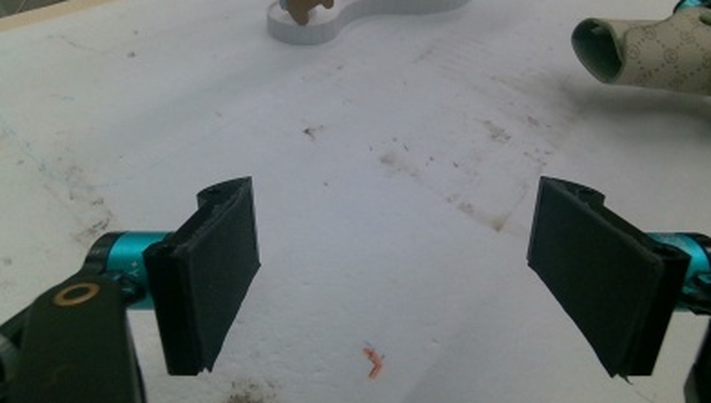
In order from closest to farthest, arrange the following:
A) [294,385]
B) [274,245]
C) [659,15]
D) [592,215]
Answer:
[592,215]
[294,385]
[274,245]
[659,15]

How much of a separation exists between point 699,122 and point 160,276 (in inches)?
13.49

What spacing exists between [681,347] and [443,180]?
0.406 feet

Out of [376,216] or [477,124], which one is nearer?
[376,216]

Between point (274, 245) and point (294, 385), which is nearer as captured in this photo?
point (294, 385)

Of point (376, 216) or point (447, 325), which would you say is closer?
point (447, 325)

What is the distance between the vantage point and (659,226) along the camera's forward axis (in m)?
0.201

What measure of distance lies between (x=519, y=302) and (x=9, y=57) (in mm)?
356

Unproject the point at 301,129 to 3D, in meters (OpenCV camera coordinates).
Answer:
(-0.032, -0.043, 0.236)

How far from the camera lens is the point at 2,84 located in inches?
9.87

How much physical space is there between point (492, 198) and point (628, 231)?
0.133 m

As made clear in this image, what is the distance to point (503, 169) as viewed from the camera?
0.730 ft

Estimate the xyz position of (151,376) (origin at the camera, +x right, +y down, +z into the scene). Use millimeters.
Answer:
(-73, 63, 141)

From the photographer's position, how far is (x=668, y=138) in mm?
252

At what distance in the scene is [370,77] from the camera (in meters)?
0.279

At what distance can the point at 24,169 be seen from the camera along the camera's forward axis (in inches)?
8.02

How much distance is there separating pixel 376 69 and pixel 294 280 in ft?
0.586

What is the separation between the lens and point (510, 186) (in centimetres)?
21.4

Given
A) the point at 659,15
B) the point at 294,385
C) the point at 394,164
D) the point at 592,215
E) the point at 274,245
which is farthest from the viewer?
the point at 659,15

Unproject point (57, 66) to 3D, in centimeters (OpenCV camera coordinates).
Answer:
(-20.4, -9.2, 26.8)

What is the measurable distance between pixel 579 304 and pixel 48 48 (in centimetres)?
36.0

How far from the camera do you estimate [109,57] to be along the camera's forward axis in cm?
27.8

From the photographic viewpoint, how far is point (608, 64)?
26.4 cm
